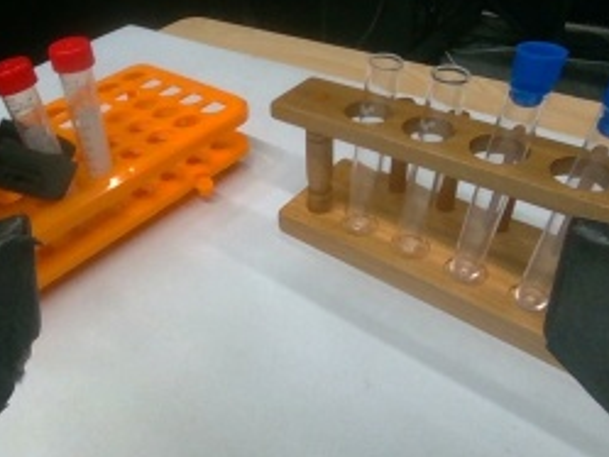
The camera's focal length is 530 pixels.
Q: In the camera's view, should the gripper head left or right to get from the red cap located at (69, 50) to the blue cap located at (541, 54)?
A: Right.
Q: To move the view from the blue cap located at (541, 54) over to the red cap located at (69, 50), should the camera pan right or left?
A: Left.
